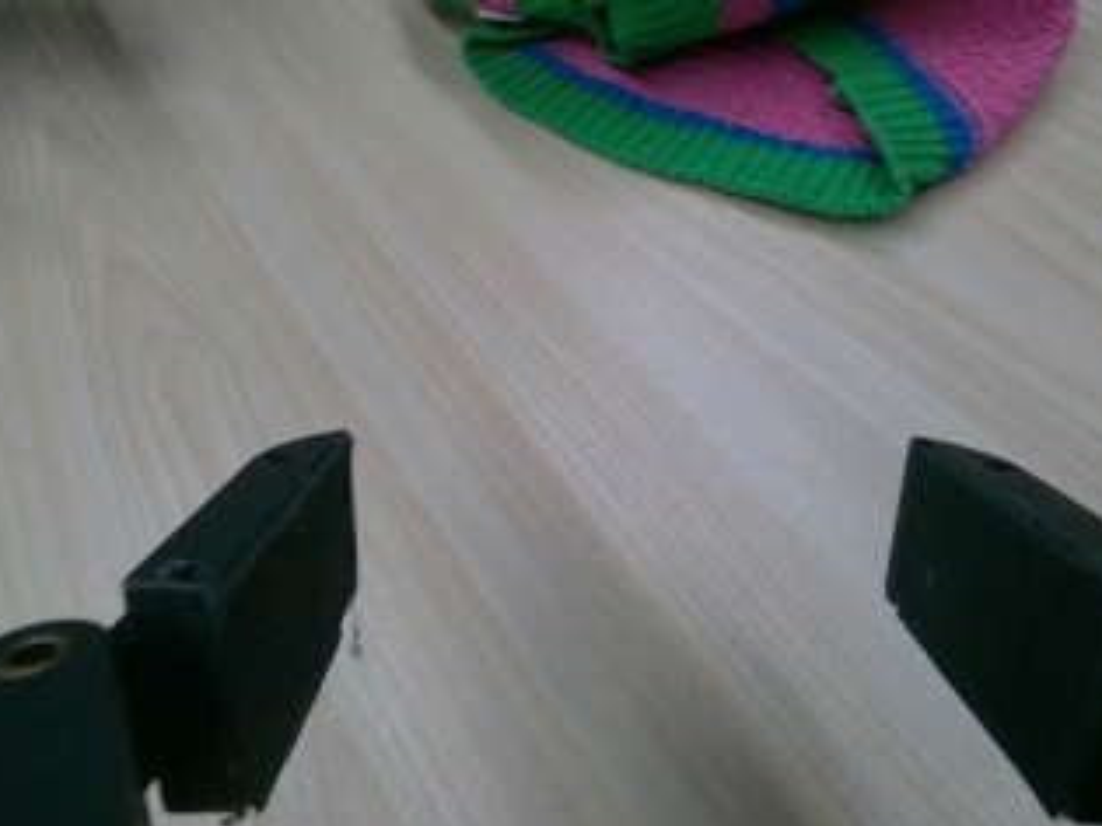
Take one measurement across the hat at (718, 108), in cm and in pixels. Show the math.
Actual span ≈ 13.4 cm
Edges: (509, 108), (1026, 108)
Span in pixels = 1026 - 509 = 517 px
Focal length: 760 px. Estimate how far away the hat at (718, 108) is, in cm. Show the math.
Distance from the camera = focal length * actual span / span in pixels = 760 * 13.4 / 517 = 19.7 cm
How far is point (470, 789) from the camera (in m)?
0.134
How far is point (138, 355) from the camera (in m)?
0.205
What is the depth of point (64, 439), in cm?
19.5
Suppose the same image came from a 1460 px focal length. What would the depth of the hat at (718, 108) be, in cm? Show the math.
Distance from the camera = focal length * actual span / span in pixels = 1460 * 13.4 / 517 = 37.8 cm
